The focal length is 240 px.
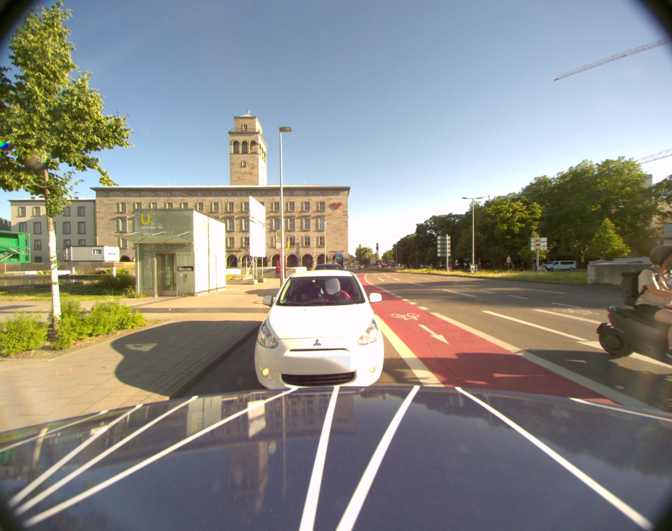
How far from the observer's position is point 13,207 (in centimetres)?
5783

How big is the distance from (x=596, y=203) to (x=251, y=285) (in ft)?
275

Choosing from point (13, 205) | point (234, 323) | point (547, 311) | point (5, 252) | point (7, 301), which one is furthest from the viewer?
point (13, 205)

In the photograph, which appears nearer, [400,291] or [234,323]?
[234,323]

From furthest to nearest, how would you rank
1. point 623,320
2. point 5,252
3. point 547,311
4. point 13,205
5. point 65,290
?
1. point 13,205
2. point 5,252
3. point 65,290
4. point 547,311
5. point 623,320

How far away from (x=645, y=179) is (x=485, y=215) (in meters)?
46.4

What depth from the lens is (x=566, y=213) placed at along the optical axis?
170ft

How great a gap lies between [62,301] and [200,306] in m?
6.93

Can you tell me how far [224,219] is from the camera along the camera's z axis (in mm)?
55529

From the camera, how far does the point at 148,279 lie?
11304 mm

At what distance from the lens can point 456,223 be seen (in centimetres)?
7467

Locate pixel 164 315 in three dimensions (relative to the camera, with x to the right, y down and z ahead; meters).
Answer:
(-5.54, 1.53, 7.56)

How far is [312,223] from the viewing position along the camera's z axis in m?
55.9

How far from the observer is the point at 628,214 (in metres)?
49.4

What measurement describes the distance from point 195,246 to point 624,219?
3190 inches

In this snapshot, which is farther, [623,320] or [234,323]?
[234,323]

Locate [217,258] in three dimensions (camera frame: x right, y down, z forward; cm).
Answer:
(-697, -57, 1378)

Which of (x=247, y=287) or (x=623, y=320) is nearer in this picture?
(x=623, y=320)

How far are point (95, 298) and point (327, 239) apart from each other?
4627 centimetres

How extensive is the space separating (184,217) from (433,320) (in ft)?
38.1

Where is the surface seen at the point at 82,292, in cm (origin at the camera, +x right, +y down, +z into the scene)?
(-1354, 129, 1256)

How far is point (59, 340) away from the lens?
177 inches

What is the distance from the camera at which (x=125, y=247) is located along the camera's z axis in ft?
181
